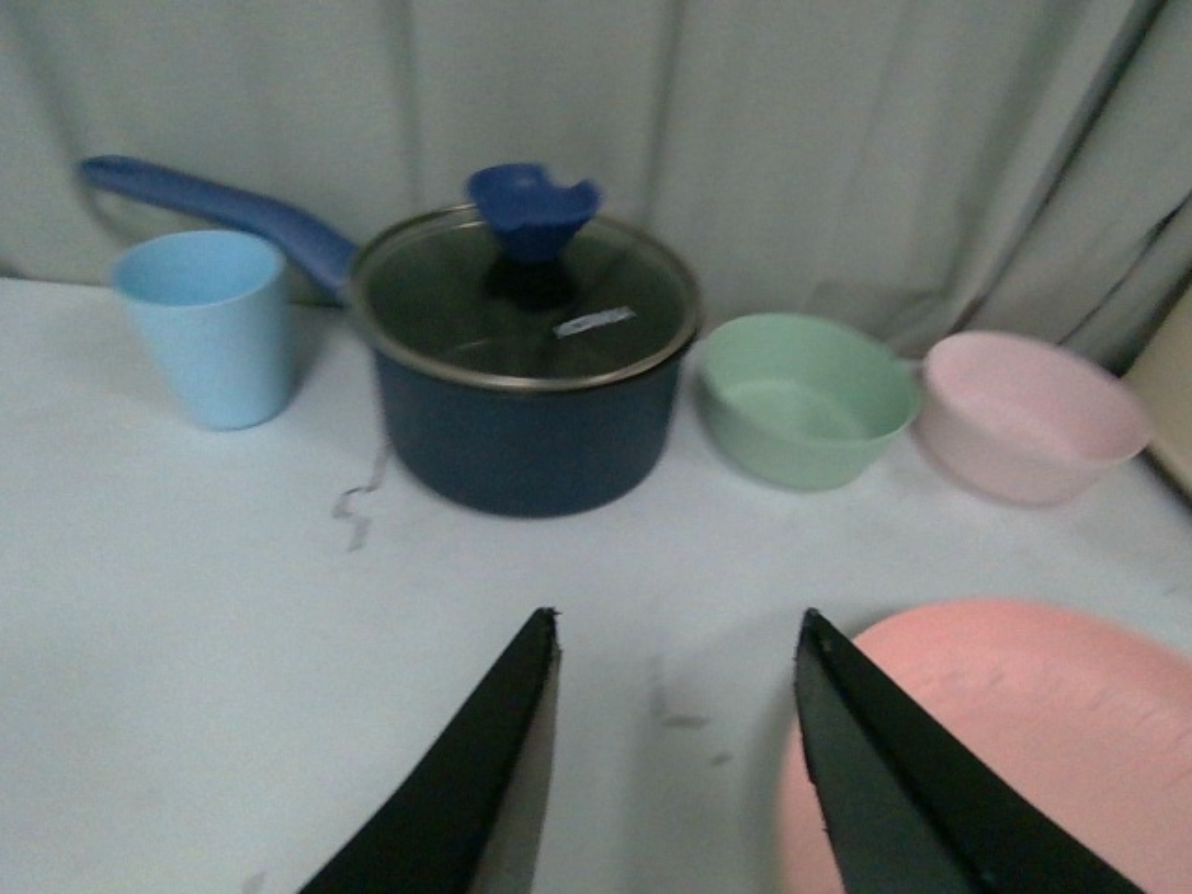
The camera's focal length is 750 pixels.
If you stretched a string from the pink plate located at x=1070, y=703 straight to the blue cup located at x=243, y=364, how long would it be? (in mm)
Roughly 407 mm.
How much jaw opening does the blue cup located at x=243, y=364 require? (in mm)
I'd estimate 73 mm.
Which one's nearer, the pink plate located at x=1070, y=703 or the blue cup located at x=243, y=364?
It's the pink plate.
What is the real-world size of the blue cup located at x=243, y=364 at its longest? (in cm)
About 10.2 cm, I think.
